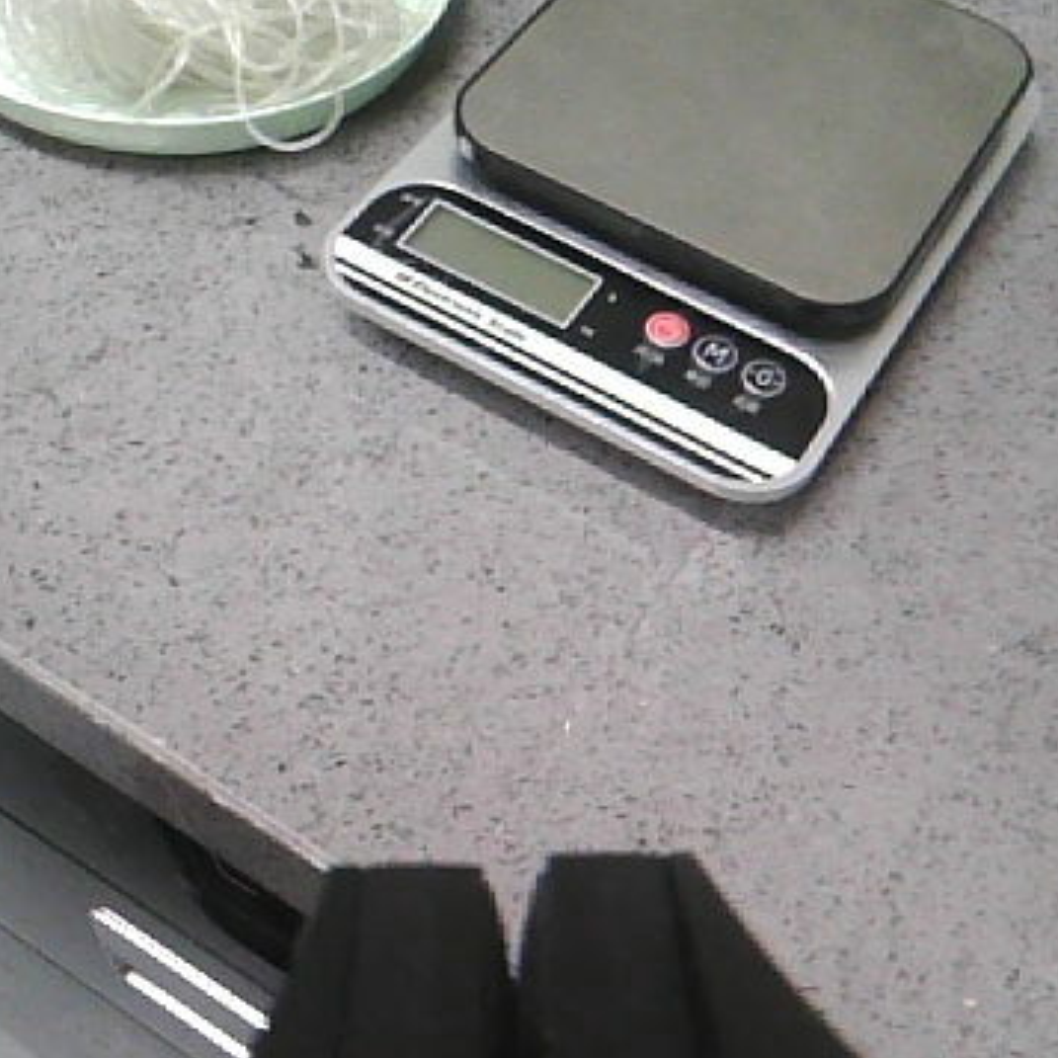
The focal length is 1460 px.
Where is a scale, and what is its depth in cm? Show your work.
Location: (683, 214)
Endpoints: (495, 54), (915, 316)
Size in pixels = √((915 - 495)² + (316 - 54)²) = 495 px
Physical size ≈ 14.3 cm
Depth = focal length × physical size / size in pixels = 1460 × 14.3 / 495 = 42.2 cm
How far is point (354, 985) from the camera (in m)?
0.093
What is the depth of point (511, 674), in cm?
35.6
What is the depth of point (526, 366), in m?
0.385
